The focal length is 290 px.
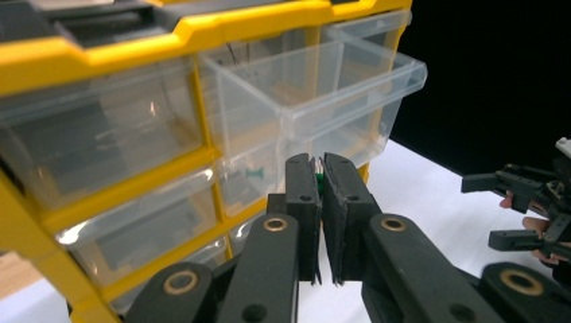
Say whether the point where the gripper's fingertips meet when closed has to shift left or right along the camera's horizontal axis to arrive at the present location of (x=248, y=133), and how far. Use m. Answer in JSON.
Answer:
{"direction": "left", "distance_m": 0.033}

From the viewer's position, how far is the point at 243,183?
0.990 feet

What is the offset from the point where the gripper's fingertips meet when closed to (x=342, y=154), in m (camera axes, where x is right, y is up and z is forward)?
(0.031, 0.013, 0.097)

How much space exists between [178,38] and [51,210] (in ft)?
0.454

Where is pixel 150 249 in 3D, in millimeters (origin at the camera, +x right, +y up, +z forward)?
(-121, -78, 259)

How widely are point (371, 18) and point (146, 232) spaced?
28.2 centimetres

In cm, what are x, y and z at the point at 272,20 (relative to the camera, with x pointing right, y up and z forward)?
(-1.0, 10.6, 21.9)

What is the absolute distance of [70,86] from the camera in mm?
157

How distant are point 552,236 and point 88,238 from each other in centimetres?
41.5

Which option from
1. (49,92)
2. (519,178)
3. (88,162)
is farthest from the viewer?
(519,178)

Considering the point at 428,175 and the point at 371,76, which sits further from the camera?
the point at 428,175

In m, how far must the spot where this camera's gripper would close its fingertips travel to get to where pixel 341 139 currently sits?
0.094

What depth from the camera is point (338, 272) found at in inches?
3.28

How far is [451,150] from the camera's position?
3.154ft

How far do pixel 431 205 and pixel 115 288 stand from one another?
46.0 cm

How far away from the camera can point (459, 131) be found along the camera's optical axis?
2.993 feet

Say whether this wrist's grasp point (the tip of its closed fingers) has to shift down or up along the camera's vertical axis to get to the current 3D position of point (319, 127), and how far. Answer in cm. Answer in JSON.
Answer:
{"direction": "up", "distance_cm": 2.6}

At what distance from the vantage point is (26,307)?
0.349 metres

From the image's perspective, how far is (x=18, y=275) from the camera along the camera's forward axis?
15.52 inches

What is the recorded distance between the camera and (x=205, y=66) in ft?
0.623

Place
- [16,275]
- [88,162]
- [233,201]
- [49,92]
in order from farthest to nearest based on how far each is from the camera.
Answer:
[16,275] → [233,201] → [88,162] → [49,92]

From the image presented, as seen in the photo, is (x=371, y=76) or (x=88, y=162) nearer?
(x=88, y=162)

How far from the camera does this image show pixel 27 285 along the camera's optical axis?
372 millimetres

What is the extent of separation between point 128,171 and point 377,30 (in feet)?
0.829

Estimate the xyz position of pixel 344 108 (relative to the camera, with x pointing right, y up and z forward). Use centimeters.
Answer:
(3.2, 2.9, 16.0)

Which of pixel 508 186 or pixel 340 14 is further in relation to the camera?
pixel 508 186

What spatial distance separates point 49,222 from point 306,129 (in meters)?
0.173
